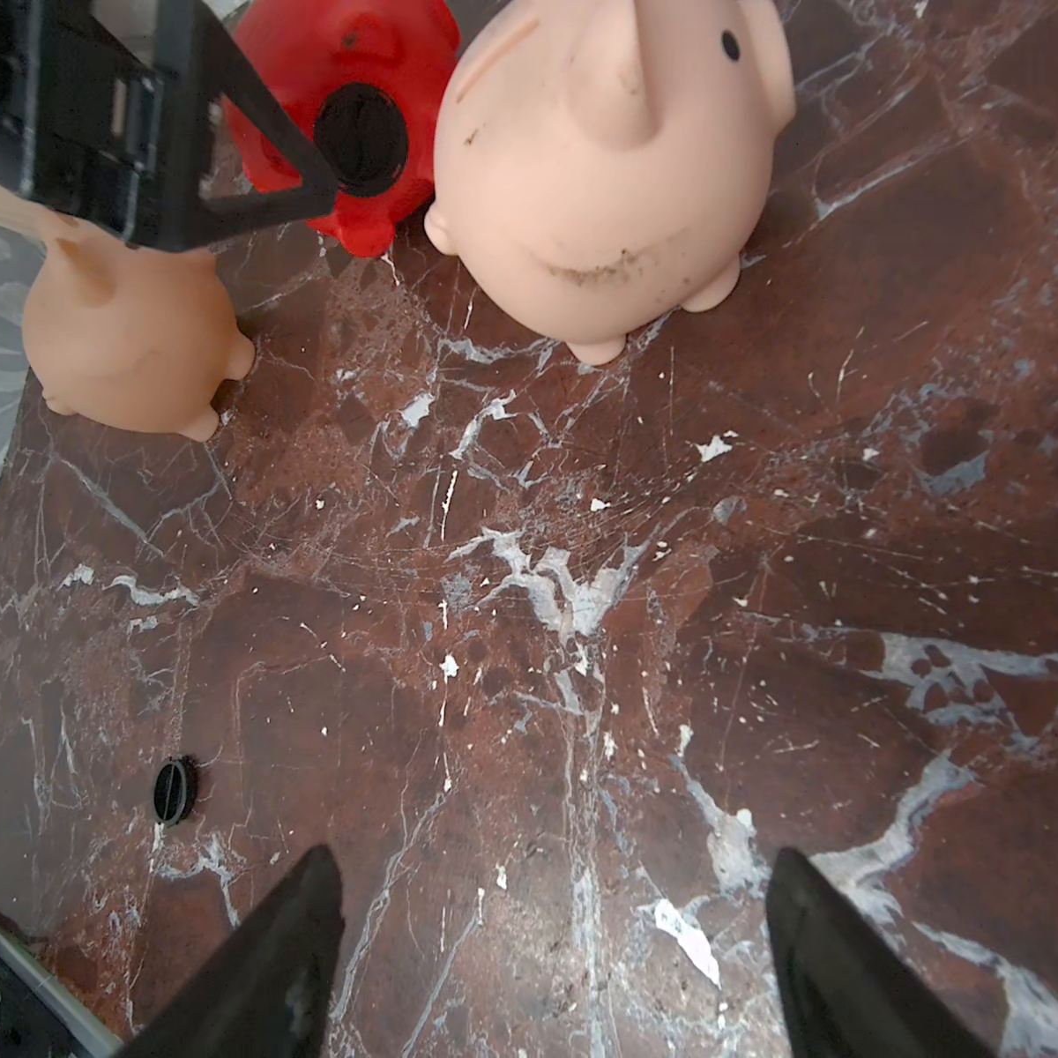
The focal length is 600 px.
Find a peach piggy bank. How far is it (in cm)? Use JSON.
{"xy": [616, 112], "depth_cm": 15.3}
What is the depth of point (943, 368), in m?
0.192
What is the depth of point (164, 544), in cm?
40.7
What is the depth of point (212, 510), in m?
0.386
